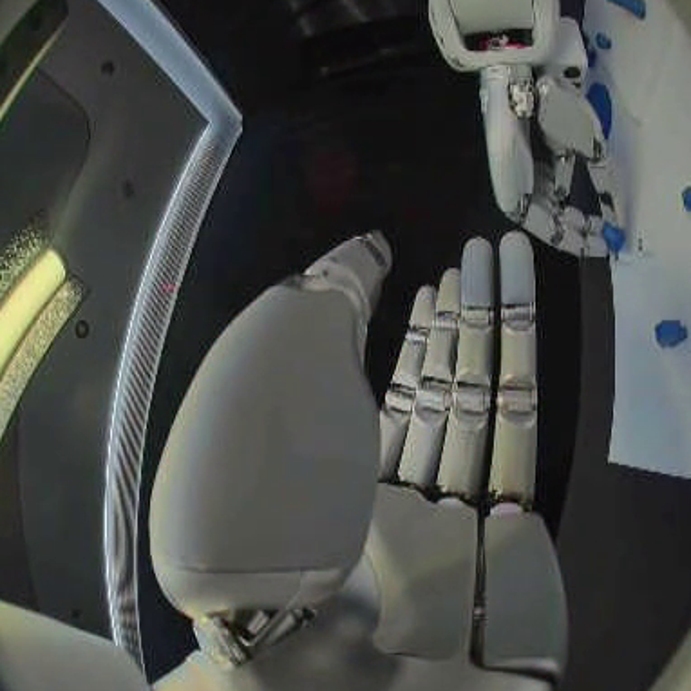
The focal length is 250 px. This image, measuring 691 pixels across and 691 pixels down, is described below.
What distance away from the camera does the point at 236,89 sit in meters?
1.11

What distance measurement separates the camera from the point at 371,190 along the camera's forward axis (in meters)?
0.74

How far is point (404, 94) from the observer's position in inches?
31.01

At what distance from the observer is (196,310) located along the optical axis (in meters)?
0.97

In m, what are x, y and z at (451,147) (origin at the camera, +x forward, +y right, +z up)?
(0.658, 0.346, 0.517)

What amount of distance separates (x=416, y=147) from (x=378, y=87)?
16.31 inches

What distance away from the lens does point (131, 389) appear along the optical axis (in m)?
0.92

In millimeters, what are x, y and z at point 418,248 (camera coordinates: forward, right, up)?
(640, 202, 213)

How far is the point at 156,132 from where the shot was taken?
0.87 m

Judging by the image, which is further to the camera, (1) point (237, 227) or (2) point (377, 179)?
(1) point (237, 227)

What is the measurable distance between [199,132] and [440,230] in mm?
1433

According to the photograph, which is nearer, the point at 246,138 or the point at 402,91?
the point at 402,91

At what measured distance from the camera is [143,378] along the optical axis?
0.97 meters

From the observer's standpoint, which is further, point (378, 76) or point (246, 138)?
point (246, 138)

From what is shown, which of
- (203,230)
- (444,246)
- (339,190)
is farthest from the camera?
(203,230)

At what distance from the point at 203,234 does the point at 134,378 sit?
0.68m

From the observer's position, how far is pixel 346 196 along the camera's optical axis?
2.532ft

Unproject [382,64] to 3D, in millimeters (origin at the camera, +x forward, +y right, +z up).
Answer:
(890, 181, 1105)

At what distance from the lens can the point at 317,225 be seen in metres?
0.79

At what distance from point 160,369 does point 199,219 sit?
2.185ft

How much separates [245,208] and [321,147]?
0.40m

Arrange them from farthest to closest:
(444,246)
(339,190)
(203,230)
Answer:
(203,230), (339,190), (444,246)

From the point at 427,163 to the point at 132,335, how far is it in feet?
4.58
